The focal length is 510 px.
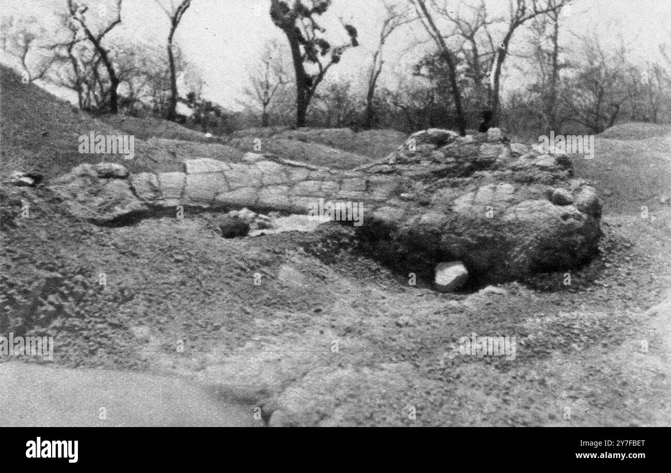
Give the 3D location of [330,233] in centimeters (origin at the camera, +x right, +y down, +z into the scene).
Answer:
(-5, -3, 570)

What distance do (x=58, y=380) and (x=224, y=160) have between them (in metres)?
3.43

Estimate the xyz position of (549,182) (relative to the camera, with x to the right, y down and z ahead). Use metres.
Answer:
(2.43, -0.61, 5.79)

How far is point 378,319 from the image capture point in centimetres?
470

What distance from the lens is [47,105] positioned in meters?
6.77

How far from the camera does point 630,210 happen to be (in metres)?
6.77

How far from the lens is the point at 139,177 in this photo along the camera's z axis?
5961 millimetres

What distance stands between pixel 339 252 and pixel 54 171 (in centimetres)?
334

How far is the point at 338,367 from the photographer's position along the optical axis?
4.02 m

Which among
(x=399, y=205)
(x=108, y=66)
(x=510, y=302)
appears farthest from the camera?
(x=108, y=66)

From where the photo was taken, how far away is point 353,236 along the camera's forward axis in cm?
574

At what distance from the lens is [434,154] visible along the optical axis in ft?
21.0

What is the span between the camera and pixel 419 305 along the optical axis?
4949 millimetres

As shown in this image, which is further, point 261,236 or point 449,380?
point 261,236

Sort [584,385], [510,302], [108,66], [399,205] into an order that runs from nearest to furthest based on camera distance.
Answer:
[584,385]
[510,302]
[399,205]
[108,66]

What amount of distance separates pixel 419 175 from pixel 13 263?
14.5 feet

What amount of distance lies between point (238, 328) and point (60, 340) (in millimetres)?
1468

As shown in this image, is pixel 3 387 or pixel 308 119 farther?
pixel 308 119

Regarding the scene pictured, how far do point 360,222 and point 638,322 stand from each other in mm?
2882

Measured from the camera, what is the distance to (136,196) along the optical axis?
5.72 meters

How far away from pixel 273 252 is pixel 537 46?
6.69 metres

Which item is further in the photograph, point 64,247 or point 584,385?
point 64,247

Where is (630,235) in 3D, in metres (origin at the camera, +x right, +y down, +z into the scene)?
(3.44, -0.01, 5.94)
